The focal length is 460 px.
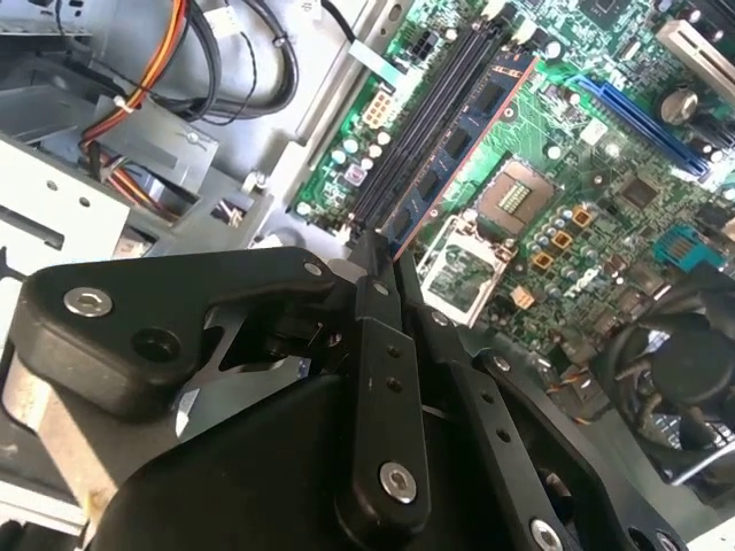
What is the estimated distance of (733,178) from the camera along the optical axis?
0.289 m

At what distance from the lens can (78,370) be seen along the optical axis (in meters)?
0.063

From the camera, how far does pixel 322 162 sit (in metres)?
0.283

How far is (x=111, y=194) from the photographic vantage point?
0.470 feet

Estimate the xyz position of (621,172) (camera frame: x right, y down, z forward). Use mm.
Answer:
(162, -65, 287)

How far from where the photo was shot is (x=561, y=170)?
11.26 inches

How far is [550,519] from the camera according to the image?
0.221 ft

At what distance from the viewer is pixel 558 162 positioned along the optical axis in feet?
0.929

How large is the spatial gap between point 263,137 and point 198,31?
2.90 inches

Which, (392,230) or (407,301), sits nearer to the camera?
(407,301)

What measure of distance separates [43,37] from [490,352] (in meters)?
0.249

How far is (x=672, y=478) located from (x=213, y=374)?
0.749 feet

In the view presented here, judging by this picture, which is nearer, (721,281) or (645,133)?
(721,281)

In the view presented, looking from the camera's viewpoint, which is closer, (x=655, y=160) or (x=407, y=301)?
(x=407, y=301)

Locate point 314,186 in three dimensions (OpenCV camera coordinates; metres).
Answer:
(-0.034, -0.056, 0.290)

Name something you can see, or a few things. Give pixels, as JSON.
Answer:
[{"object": "ram", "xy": [459, 142]}]

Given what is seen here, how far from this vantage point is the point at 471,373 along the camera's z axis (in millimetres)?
97

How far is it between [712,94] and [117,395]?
0.332 meters
